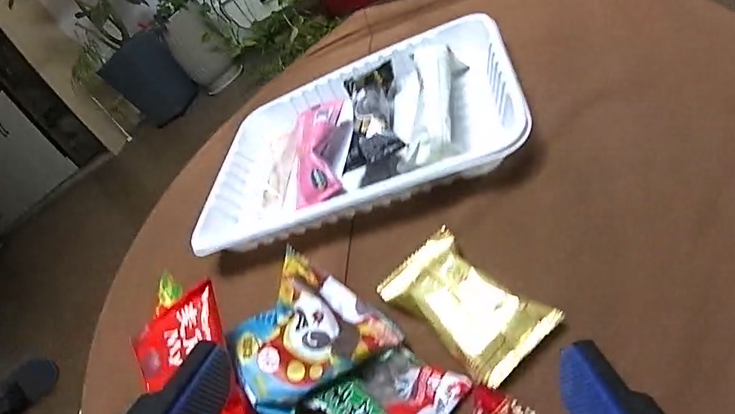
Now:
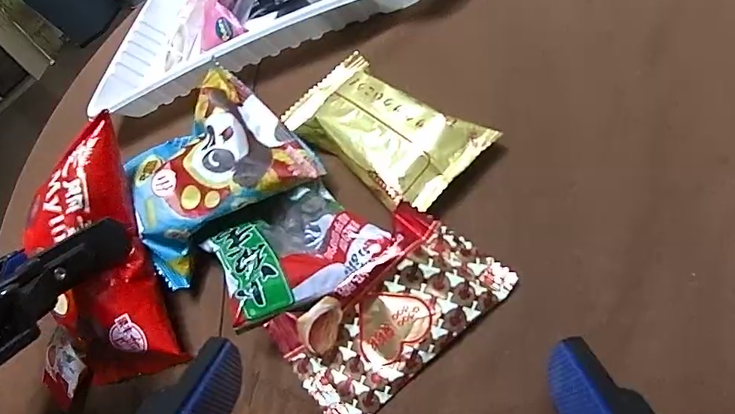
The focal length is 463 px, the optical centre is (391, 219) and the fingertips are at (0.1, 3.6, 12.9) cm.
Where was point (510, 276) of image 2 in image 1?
out of view
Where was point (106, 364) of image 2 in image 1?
out of view
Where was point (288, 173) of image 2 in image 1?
[374, 343]
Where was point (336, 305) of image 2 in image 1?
out of view
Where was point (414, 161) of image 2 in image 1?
[492, 340]
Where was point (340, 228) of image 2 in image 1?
[425, 379]
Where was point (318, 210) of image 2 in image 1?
[403, 366]
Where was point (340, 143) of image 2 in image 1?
[429, 317]
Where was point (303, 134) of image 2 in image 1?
[398, 304]
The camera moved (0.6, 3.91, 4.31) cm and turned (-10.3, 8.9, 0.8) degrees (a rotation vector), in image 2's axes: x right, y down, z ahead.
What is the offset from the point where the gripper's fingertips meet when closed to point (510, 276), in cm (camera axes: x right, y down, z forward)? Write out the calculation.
In image 1: out of view, so can't triangulate
Depth by eye ≈ 14.4 cm
Right of the camera = (x - centre x) × depth / focal length = (510 - 391) × 14.4 / 463 = 3.7 cm
Down from the camera = (y - centre y) × depth / focal length = (276 - 219) × 14.4 / 463 = 1.8 cm
Offset = (right, down, depth) - fingertips = (3.7, 1.8, 14.4) - (0.1, 3.6, 12.9) = (3.6, -1.8, 1.5) cm
Would the fingertips close on that exact spot? no
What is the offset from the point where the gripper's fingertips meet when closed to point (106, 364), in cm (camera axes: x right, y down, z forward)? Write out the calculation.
In image 1: out of view, so can't triangulate
Depth by eye ≈ 18.1 cm
Right of the camera ≈ -13.5 cm
Down from the camera ≈ 6.9 cm
Offset = (right, down, depth) - fingertips = (-13.5, 6.9, 18.1) - (0.1, 3.6, 12.9) = (-13.6, 3.3, 5.2) cm
Would the fingertips close on that exact spot? no
